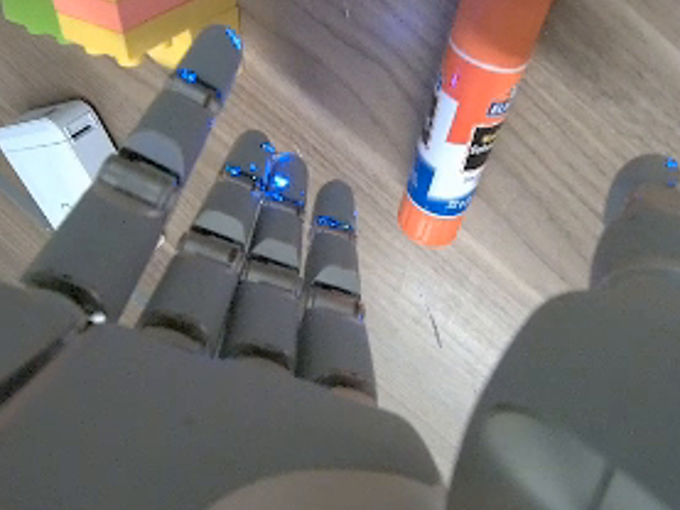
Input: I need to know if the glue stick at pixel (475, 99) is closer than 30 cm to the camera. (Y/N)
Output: Y.
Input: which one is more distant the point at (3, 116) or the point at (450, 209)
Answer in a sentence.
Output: The more distant is the point at (3, 116).
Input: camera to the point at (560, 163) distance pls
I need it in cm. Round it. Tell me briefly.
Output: 20 cm or so.
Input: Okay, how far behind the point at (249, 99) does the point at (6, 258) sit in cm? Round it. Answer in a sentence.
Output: It's 27 cm farther away.
